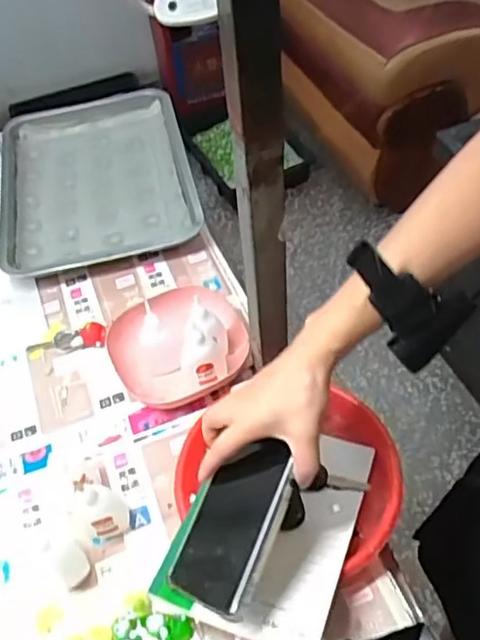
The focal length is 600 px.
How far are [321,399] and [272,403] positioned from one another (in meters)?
0.038

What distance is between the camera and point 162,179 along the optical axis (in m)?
0.901

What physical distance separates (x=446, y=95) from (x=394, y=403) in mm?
848

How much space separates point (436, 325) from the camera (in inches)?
17.81

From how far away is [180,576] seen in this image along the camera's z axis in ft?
1.504

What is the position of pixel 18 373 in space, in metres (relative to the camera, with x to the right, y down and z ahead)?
(-0.253, 0.061, 0.685)

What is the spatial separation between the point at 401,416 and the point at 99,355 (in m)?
0.982

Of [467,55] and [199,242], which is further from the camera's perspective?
[467,55]

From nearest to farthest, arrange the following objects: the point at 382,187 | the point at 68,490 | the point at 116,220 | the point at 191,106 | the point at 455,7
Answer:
the point at 68,490 → the point at 116,220 → the point at 455,7 → the point at 382,187 → the point at 191,106

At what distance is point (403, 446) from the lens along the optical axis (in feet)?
4.685

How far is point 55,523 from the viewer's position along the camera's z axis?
0.566 m

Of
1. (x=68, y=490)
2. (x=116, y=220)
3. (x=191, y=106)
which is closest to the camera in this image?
(x=68, y=490)

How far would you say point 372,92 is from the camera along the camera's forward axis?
62.97 inches

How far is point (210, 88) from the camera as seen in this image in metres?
2.195

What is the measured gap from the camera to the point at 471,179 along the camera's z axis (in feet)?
1.274

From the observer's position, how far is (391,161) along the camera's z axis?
6.150 feet

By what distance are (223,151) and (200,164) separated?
99 millimetres

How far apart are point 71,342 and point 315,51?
3.922 ft

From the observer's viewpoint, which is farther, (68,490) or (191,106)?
(191,106)

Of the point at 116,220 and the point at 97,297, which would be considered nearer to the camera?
the point at 97,297

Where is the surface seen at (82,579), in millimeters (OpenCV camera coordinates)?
(-140, 230, 534)

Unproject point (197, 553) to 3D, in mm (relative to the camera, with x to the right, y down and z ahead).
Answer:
(-33, 182, 468)

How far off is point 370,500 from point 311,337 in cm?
18.2
